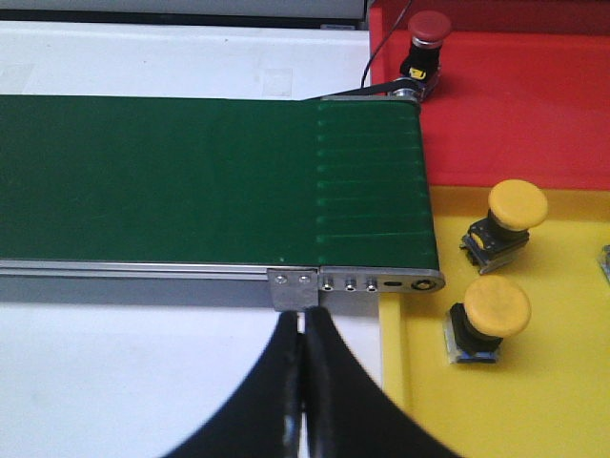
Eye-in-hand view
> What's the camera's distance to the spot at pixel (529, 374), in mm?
That's 328 mm.
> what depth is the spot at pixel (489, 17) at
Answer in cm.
The spot at pixel (489, 17) sits about 51.1 cm away.
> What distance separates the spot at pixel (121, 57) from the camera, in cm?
51.8 cm, roughly.
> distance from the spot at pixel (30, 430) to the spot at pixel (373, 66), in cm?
Straight line: 40.8 cm.
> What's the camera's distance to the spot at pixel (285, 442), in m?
Close to 0.064 m.
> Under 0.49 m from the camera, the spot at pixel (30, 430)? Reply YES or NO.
YES
